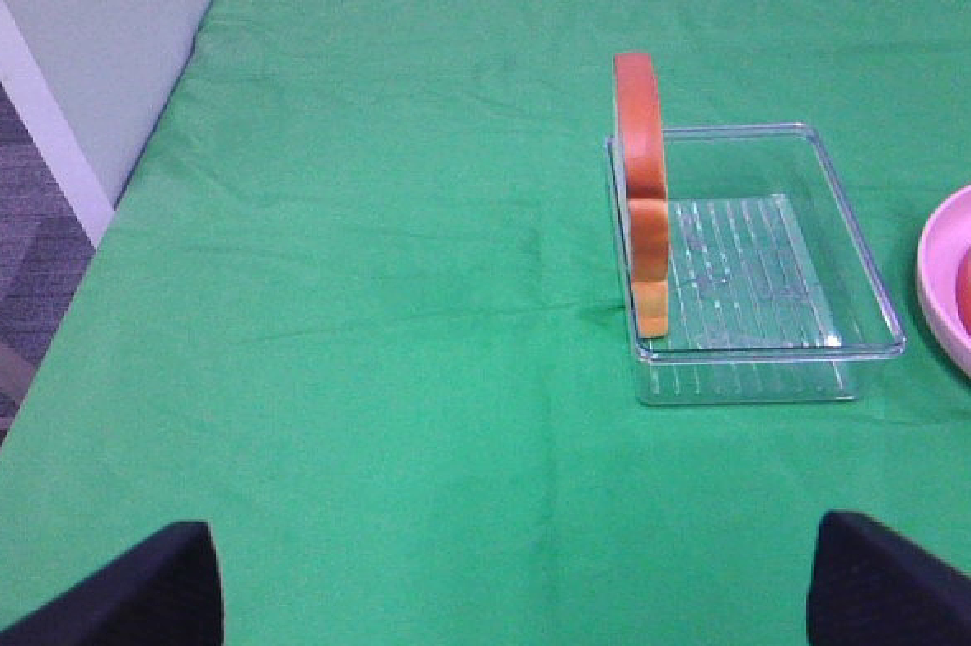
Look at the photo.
To line the gripper up with the slice at (638,119), it should move 6.6 cm right and 4.1 cm up.
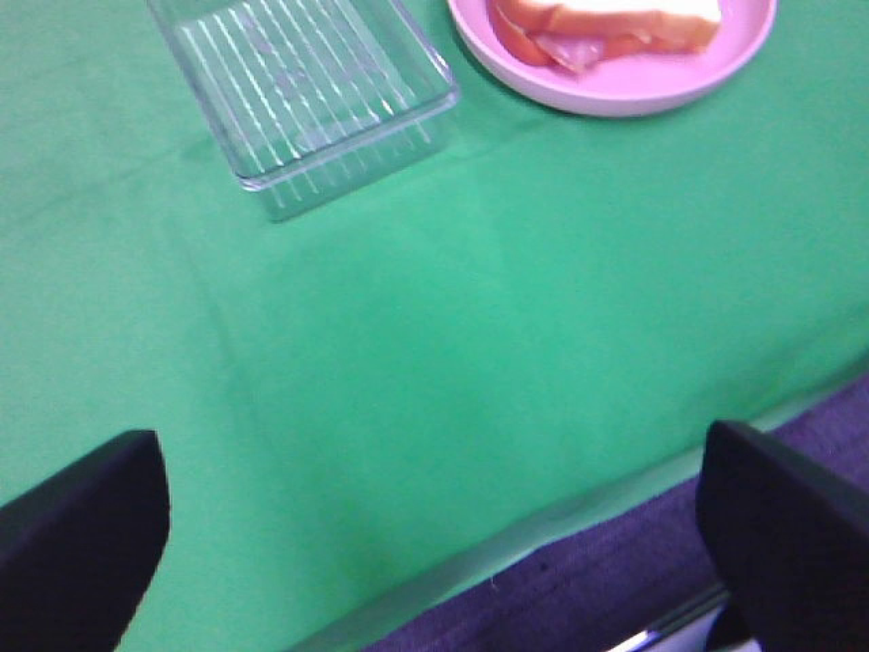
To line the gripper up with the bread, it should move 9.1 cm right and 7.6 cm up.
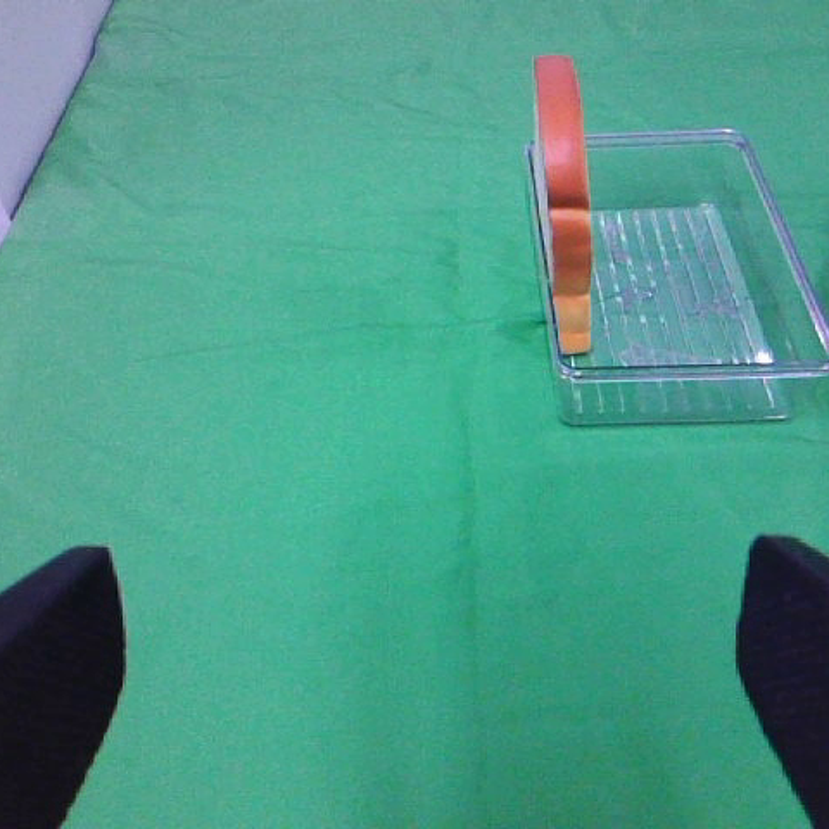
To line the gripper up with the slice at (560,121), it should move 6.6 cm right and 4.2 cm up.
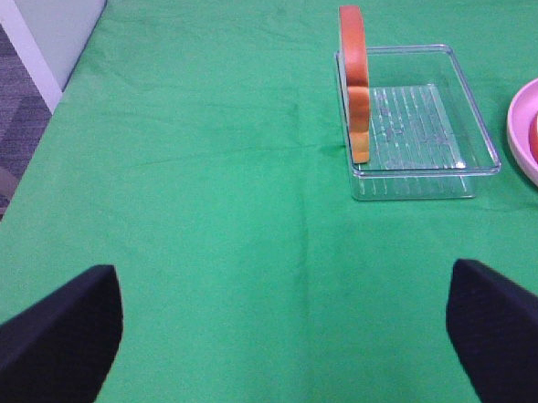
To line the gripper up with the bread slice at (353,39), it should move 6.6 cm right and 4.3 cm up.
